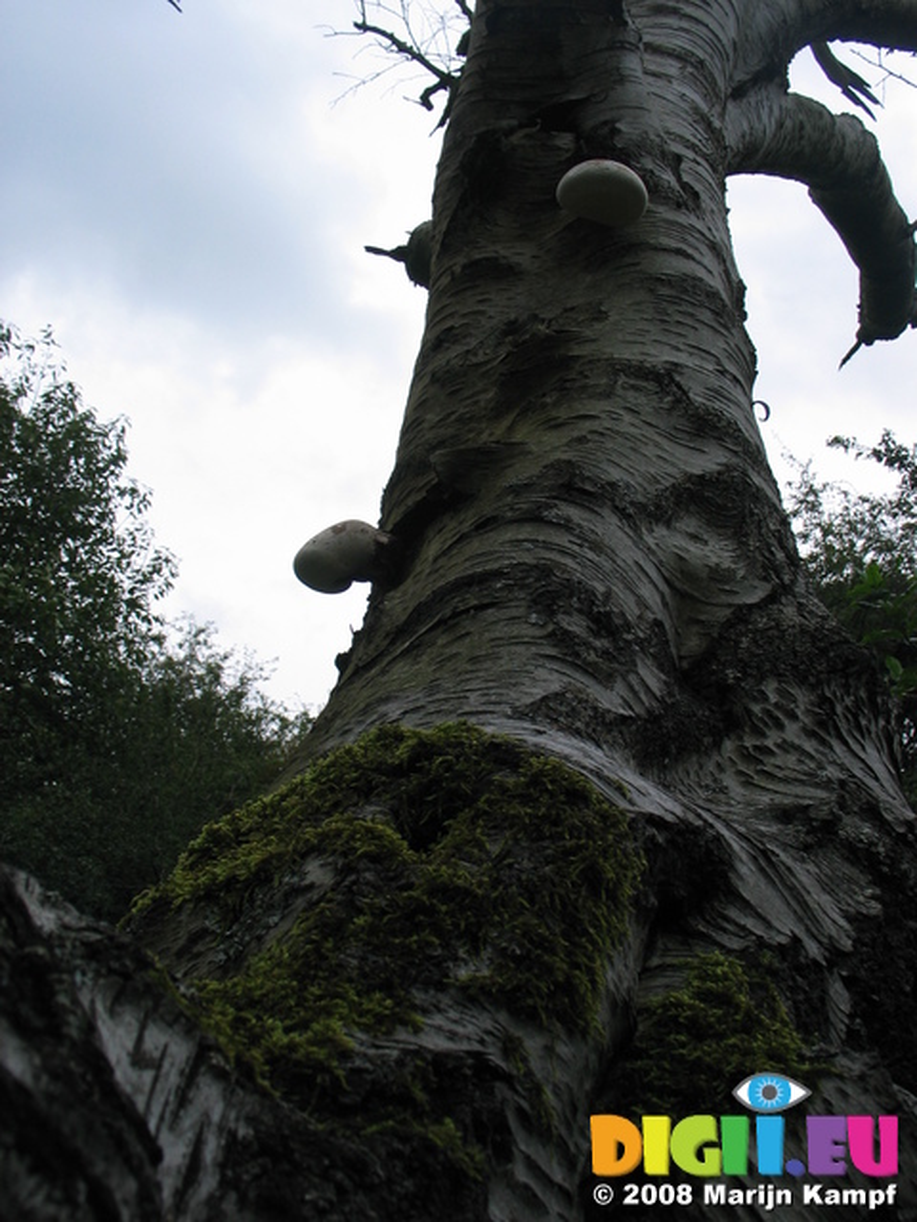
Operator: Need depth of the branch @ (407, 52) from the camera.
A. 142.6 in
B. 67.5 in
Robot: A
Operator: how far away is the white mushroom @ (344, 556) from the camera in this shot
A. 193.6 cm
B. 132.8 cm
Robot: A
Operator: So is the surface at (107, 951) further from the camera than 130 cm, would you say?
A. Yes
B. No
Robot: B
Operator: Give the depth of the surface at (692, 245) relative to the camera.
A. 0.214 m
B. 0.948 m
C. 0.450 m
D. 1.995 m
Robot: D
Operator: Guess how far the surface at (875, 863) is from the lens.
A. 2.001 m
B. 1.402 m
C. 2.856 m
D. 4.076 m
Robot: B
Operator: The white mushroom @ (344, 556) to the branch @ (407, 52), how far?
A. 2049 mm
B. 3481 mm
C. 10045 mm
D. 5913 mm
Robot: A
